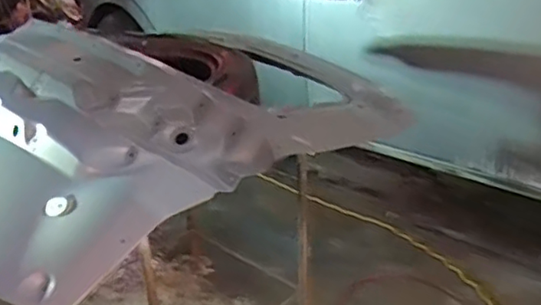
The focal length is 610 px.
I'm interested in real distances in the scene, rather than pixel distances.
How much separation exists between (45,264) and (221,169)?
0.401m

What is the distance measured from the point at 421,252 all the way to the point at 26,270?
1.984 meters

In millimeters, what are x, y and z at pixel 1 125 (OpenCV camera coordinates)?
(-592, -61, 1319)

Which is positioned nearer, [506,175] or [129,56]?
[129,56]

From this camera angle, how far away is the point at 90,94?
4.372 feet

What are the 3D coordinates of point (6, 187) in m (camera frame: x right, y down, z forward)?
(-0.519, 0.068, 1.171)

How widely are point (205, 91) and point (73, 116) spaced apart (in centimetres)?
28.7

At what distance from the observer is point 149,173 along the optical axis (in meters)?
1.138

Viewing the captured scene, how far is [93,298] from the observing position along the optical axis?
2.391m

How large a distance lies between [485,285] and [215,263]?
3.543 ft

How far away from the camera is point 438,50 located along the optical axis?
2.400 m

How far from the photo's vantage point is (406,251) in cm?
265.8

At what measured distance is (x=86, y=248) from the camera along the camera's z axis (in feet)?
3.478

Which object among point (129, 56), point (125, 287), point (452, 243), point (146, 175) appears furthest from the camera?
point (452, 243)

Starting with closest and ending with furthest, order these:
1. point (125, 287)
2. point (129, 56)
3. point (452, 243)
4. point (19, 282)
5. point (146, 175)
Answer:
point (19, 282), point (146, 175), point (129, 56), point (125, 287), point (452, 243)

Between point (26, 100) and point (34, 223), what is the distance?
0.377 metres

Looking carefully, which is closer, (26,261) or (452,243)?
(26,261)

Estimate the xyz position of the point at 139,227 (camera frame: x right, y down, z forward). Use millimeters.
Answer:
(-237, 134, 1085)

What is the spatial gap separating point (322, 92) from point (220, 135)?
0.622 metres

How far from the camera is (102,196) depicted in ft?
3.649

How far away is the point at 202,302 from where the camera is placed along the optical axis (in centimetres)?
234.7

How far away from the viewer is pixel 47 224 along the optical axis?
1.095m

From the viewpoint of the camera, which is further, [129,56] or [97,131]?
[129,56]
